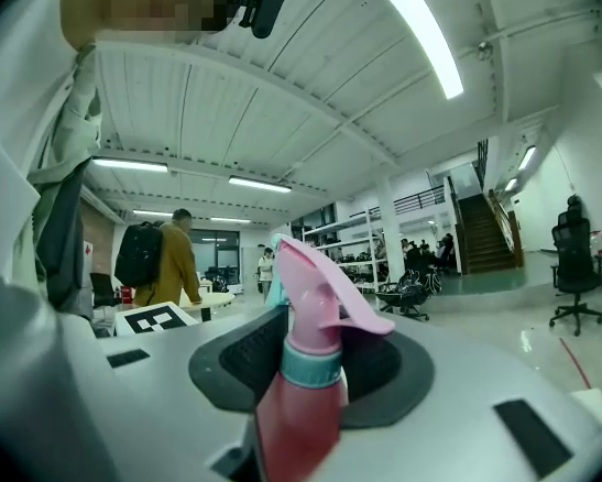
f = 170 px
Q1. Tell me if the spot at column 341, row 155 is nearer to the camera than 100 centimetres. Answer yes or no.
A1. no

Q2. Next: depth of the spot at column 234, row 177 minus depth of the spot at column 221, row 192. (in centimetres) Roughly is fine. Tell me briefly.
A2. -106 centimetres.

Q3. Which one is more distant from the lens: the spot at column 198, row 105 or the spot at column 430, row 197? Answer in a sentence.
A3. I'd go with the spot at column 430, row 197.

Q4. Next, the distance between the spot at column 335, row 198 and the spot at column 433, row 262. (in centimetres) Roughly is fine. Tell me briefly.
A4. Straight line: 304 centimetres.

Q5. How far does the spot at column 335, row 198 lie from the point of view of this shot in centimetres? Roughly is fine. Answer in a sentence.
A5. I'd estimate 376 centimetres.

